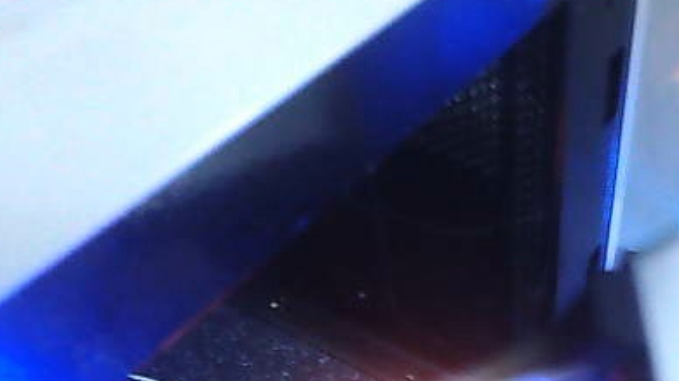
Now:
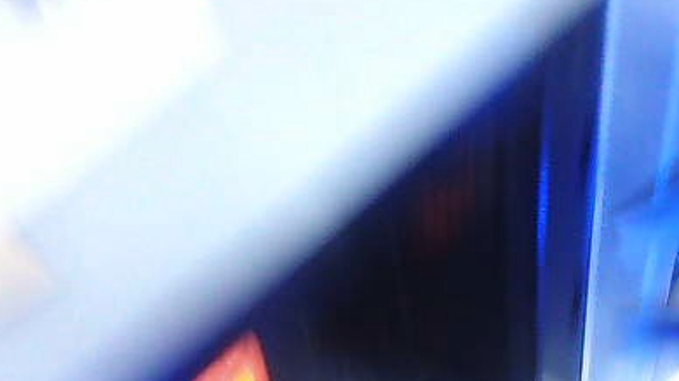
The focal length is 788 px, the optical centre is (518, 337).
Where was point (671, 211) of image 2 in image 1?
moved
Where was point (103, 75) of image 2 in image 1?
out of view
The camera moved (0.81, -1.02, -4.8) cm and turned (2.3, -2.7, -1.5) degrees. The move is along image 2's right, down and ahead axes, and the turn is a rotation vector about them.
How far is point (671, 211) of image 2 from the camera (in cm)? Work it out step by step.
Match in image 1: it moved, so can't triangulate
Depth ≈ 19.8 cm
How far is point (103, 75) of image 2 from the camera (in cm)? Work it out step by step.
Match in image 1: out of view, so can't triangulate
Depth ≈ 19.1 cm
